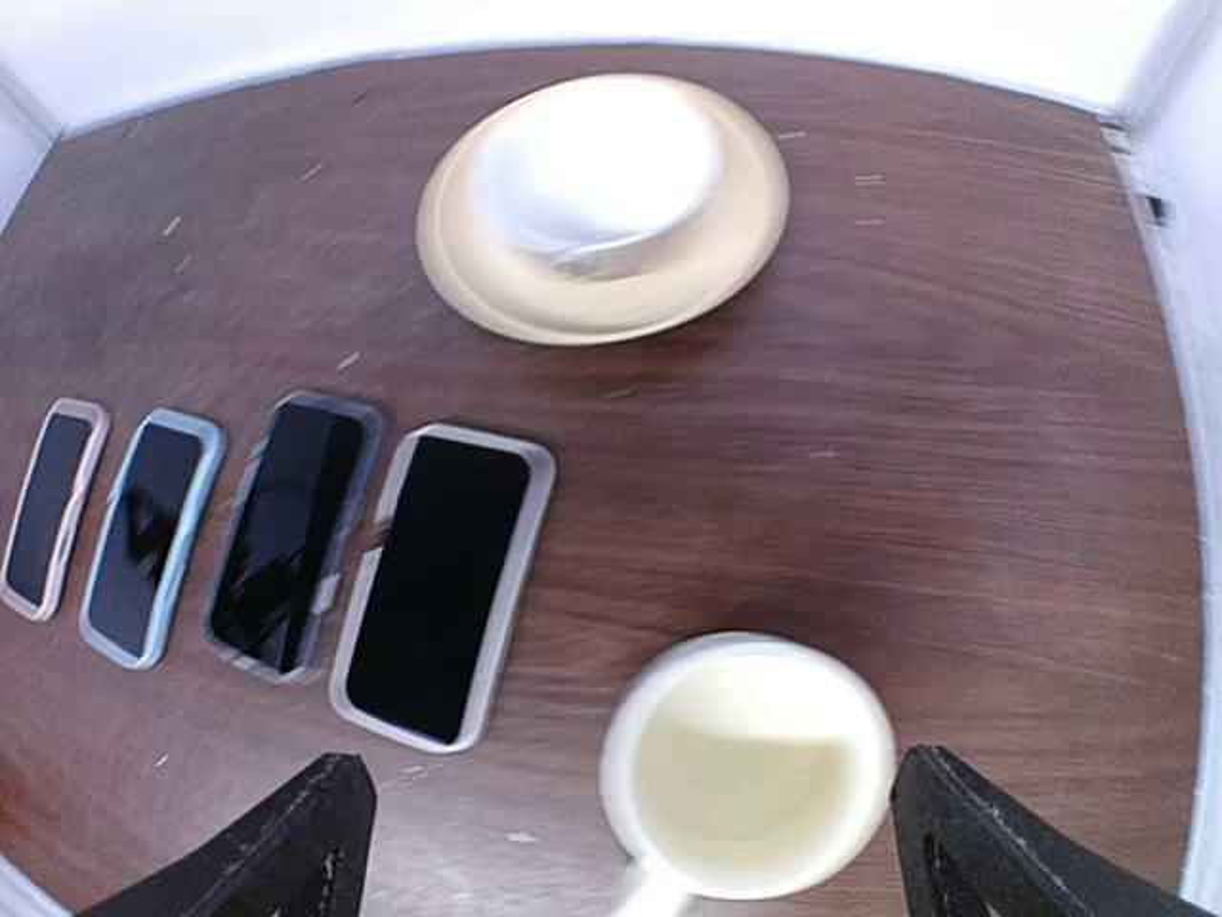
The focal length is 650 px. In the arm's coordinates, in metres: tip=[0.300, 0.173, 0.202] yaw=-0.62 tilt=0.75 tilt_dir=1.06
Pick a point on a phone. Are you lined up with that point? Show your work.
Phone: at (464, 495)
Going straight down, the gripper lands at: (665, 733)
Offset right in the image ≈ -0.097 m
Offset up in the image ≈ 0.105 m
Image right, in the arm's axes = (cos(yaw), sin(yaw)) = (cos(-0.62), sin(-0.62)) = (0.814, -0.581)
Image up, in the arm's axes = (-sin(yaw), cos(yaw)) = (0.581, 0.814)
Move = offset right * image right + offset up * image up = -0.097 * (0.814, -0.581) + 0.105 * (0.581, 0.814) = (-0.018, 0.142) m
Target = tip + move = (0.300, 0.173) + (-0.018, 0.142) = (0.282, 0.315) m
Length of the move = sqrt((-0.018)^2 + 0.142^2) = 0.143 m
Lined up (within 0.02 m)? 0.143 >= 0.02, so no
